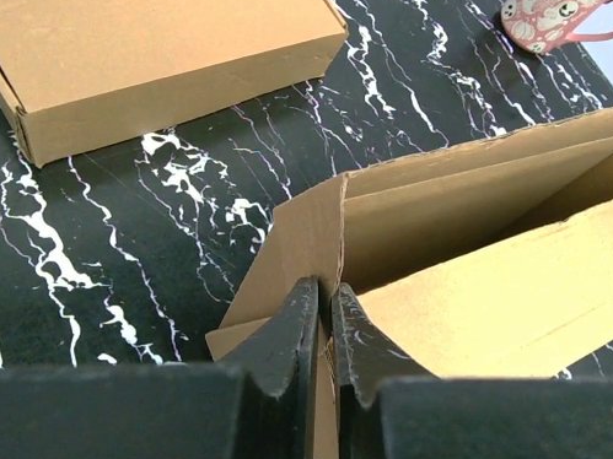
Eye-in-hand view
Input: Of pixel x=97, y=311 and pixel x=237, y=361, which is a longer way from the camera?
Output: Pixel x=97, y=311
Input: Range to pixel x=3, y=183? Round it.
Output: 33 centimeters
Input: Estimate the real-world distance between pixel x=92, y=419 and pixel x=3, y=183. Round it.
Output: 35 centimeters
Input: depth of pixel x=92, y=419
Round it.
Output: 3 centimeters
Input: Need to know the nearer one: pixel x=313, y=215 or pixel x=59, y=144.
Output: Pixel x=313, y=215
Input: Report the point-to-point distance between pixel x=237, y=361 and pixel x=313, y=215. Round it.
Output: 8 centimeters
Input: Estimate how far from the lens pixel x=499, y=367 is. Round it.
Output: 18 centimeters
